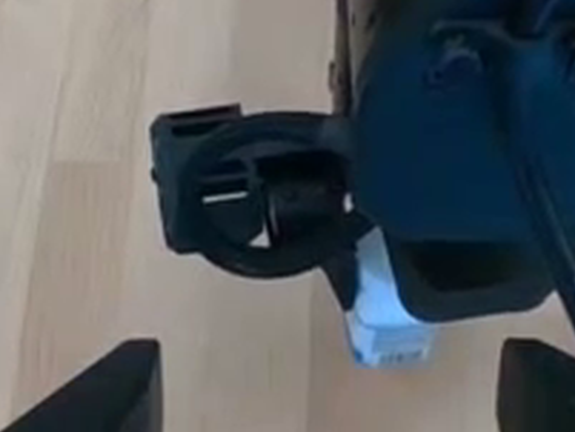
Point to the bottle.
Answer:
(390, 327)

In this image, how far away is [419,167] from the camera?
209 millimetres

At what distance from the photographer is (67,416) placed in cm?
8.1

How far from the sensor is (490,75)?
0.190m

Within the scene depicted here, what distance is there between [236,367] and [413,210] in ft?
0.799

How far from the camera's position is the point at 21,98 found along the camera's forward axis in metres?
0.508

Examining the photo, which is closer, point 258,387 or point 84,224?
point 258,387

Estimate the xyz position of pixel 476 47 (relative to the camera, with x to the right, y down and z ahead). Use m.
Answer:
(0.037, -0.033, 0.186)

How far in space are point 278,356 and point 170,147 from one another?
16.9cm

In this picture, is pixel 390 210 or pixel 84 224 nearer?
pixel 390 210

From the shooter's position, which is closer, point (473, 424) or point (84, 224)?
point (473, 424)

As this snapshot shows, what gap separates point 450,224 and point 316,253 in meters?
0.094

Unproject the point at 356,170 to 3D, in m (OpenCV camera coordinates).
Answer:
(0.015, -0.010, 0.210)

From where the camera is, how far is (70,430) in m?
0.078

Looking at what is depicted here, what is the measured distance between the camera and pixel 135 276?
0.465 m

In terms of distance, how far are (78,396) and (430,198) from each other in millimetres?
143

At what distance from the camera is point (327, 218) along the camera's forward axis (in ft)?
1.019

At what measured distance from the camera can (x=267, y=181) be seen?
30.7 centimetres
